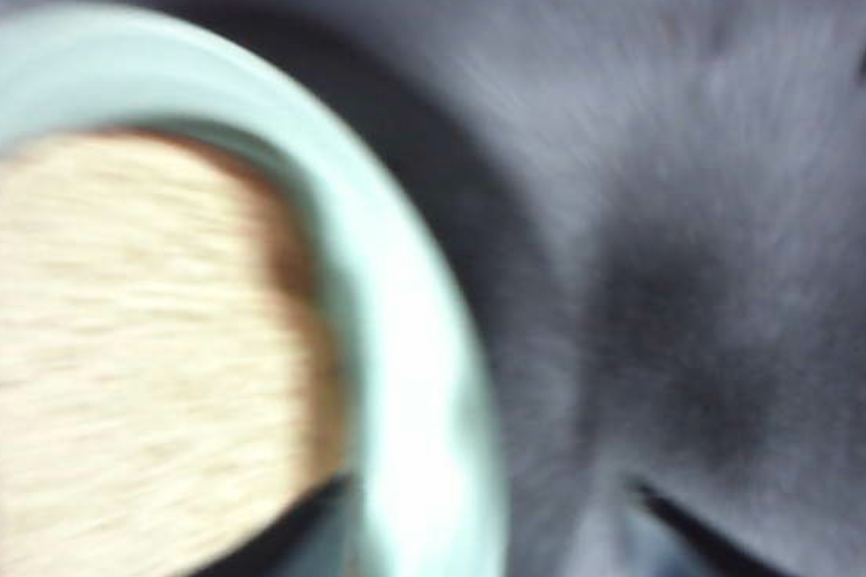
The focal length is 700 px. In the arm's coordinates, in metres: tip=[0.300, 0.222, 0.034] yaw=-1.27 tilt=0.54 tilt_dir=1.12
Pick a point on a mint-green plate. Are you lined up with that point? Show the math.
Mint-green plate: pixel (431, 387)
Where the gripper would land: (534, 467)
Error right in the image ≈ -0.024 m
Error up in the image ≈ 0.018 m
Image right, in the arm's axes = (cos(yaw), sin(yaw)) = (cos(-1.27), sin(-1.27)) = (0.296, -0.955)
Image up, in the arm's axes = (-sin(yaw), cos(yaw)) = (0.955, 0.296)
Move = error right × image right + error up × image up = -0.024 × (0.296, -0.955) + 0.018 × (0.955, 0.296) = (0.010, 0.028) m
Target = tip + move = (0.300, 0.222) + (0.010, 0.028) = (0.310, 0.250) m
Length of the move = √(0.010² + 0.028²) = 0.030 m
Lined up (within 0.02 m)? 0.030 ≥ 0.02, so no
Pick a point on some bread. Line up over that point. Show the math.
Bread: pixel (134, 373)
Where the gripper would land: (534, 467)
Error right in the image ≈ -0.097 m
Error up in the image ≈ 0.019 m
Image right, in the arm's axes = (cos(yaw), sin(yaw)) = (cos(-1.27), sin(-1.27)) = (0.296, -0.955)
Image up, in the arm's axes = (-sin(yaw), cos(yaw)) = (0.955, 0.296)
Move = error right × image right + error up × image up = -0.097 × (0.296, -0.955) + 0.019 × (0.955, 0.296) = (-0.011, 0.098) m
Target = tip + move = (0.300, 0.222) + (-0.011, 0.098) = (0.289, 0.320) m
Length of the move = √((-0.011)² + 0.098²) = 0.099 m
Lined up before moving (within 0.02 m)? 0.099 ≥ 0.02, so no
